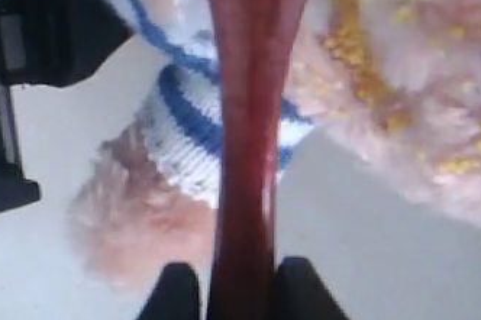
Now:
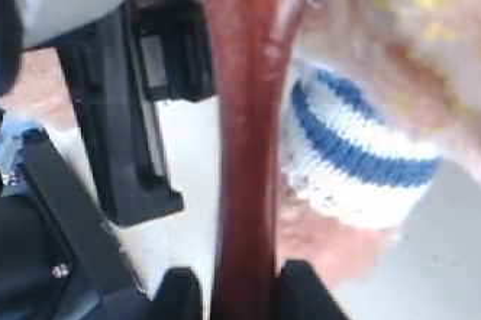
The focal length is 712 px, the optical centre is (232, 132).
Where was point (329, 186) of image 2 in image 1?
[201, 171]
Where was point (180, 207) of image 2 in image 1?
[36, 197]
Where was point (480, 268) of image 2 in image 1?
[297, 240]
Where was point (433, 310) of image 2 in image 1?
hidden
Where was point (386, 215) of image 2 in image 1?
hidden
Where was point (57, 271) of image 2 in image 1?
out of view
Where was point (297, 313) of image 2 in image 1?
on the gripper
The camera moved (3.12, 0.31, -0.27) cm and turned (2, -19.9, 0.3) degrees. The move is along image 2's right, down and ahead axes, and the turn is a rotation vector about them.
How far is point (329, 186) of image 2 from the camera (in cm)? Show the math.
Match in image 1: (201, 171)
Lens distortion: small
Without the rotation = (201, 171) rotated by (-2, 19.9, -0.3) degrees = (456, 198)
Shift in x = 456 − 329 = 127 px
Pixels from centre = 456 − 232 = 224 px
Depth = (focal length × move right − pixels from centre × move ahead) / shift = (712 × 3.12 − 224 × (-0.27)) / 127 = (2221.44 − (-60.48)) / 127 = 2281.92 / 127 = 18.0 cm
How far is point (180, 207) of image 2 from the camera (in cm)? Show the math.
Match in image 1: (36, 197)
Lens distortion: small
Without the rotation = (36, 197) rotated by (-2, 19.9, -0.3) degrees = (288, 220)
Shift in x = 288 − 180 = 108 px
Pixels from centre = 288 − 232 = 56 px
Depth = (focal length × move right − pixels from centre × move ahead) / shift = (712 × 3.12 − 56 × (-0.27)) / 108 = (2221.44 − (-15.12)) / 108 = 2236.56 / 108 = 20.7 cm
